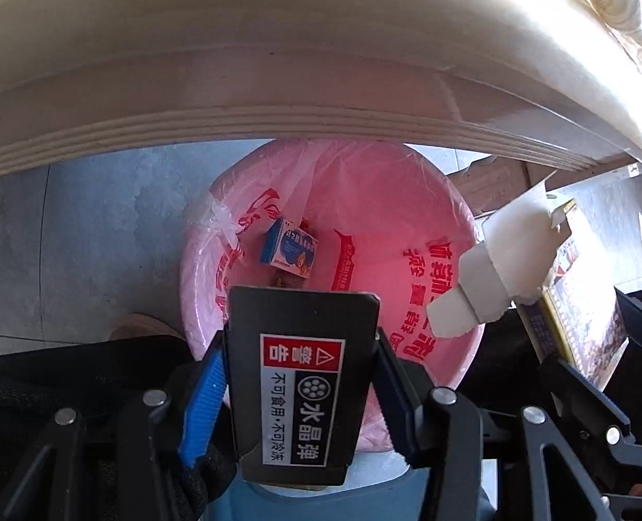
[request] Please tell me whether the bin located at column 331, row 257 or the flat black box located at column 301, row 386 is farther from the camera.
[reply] the bin
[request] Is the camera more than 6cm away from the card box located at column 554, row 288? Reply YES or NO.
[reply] YES
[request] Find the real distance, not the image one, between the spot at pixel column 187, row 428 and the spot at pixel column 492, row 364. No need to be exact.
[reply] about 35cm
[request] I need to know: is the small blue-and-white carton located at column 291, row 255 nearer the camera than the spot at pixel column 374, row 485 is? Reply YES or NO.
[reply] NO
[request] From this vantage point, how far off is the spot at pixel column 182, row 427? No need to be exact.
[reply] about 7cm
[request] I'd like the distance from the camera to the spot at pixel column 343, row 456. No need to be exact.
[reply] about 12cm
